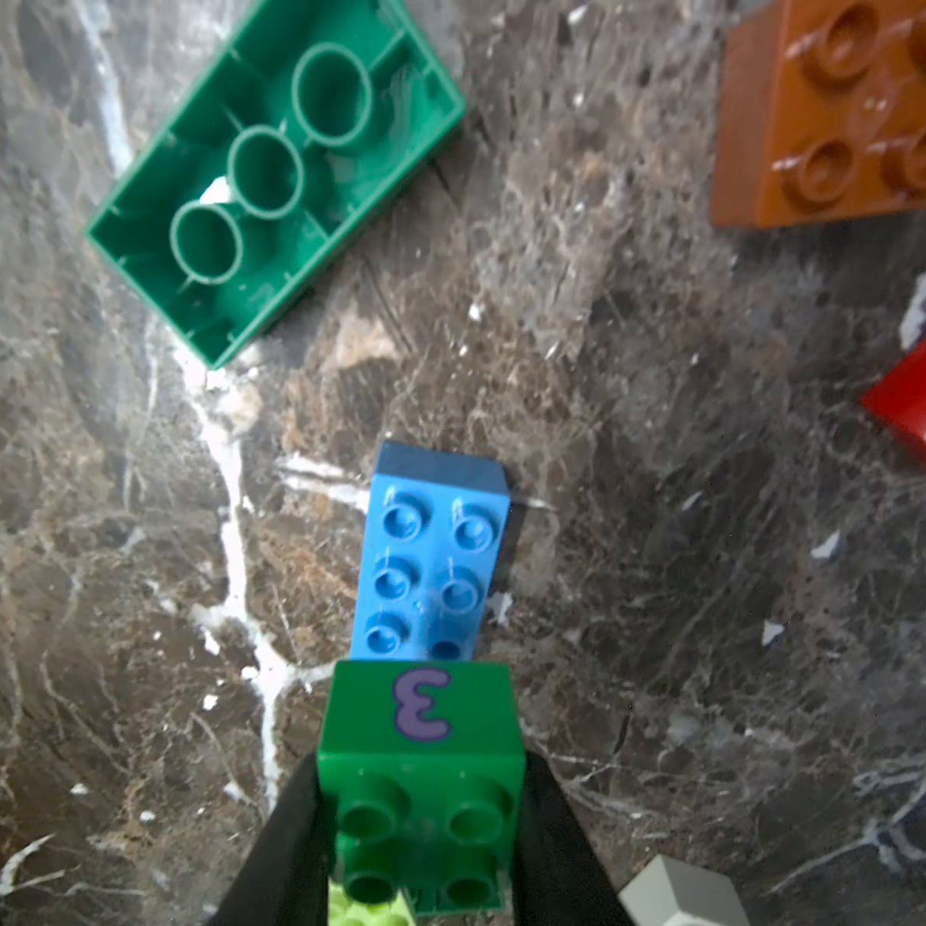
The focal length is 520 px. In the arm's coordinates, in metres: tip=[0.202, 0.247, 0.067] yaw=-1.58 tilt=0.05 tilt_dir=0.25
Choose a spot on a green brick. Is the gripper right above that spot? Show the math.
Green brick: pixel (419, 766)
Spot straight below the gripper: (418, 772)
Offset right in the picture ≈ 0.000 m
Offset up in the picture ≈ 0.017 m
Picture right, in the arm's axes = (cos(yaw), sin(yaw)) = (cos(-1.58), sin(-1.58)) = (-0.009, -1.000)
Picture up, in the arm's axes = (-sin(yaw), cos(yaw)) = (1.000, -0.009)
Move = offset right · picture right + offset up · picture up = 0.000 · (-0.009, -1.000) + 0.017 · (1.000, -0.009) = (0.017, 0.000) m
Target = tip + move = (0.202, 0.247) + (0.017, 0.000) = (0.219, 0.247) m
Length of the move = √(0.017² + 0.000²) = 0.017 m
Lined up (within 0.02 m)? 0.017 < 0.02, so yes
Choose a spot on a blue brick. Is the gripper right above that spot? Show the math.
Blue brick: pixel (440, 496)
Spot straight below the gripper: (418, 772)
Offset right in the picture ≈ 0.005 m
Offset up in the picture ≈ 0.033 m
Picture right, in the arm's axes = (cos(yaw), sin(yaw)) = (cos(-1.58), sin(-1.58)) = (-0.009, -1.000)
Picture up, in the arm's axes = (-sin(yaw), cos(yaw)) = (1.000, -0.009)
Move = offset right · picture right + offset up · picture up = 0.005 · (-0.009, -1.000) + 0.033 · (1.000, -0.009) = (0.033, -0.005) m
Target = tip + move = (0.202, 0.247) + (0.033, -0.005) = (0.235, 0.242) m
Length of the move = √(0.033² + (-0.005)²) = 0.033 m
Lined up (within 0.02 m)? 0.033 ≥ 0.02, so no
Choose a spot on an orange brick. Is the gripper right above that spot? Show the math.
Orange brick: pixel (846, 79)
Spot straight below the gripper: (418, 772)
Offset right in the picture ≈ 0.069 m
Offset up in the picture ≈ 0.106 m
Picture right, in the arm's axes = (cos(yaw), sin(yaw)) = (cos(-1.58), sin(-1.58)) = (-0.009, -1.000)
Picture up, in the arm's axes = (-sin(yaw), cos(yaw)) = (1.000, -0.009)
Move = offset right · picture right + offset up · picture up = 0.069 · (-0.009, -1.000) + 0.106 · (1.000, -0.009) = (0.105, -0.070) m
Target = tip + move = (0.202, 0.247) + (0.105, -0.070) = (0.307, 0.177) m
Length of the move = √(0.105² + (-0.070)²) = 0.126 m
Lined up (within 0.02 m)? 0.126 ≥ 0.02, so no
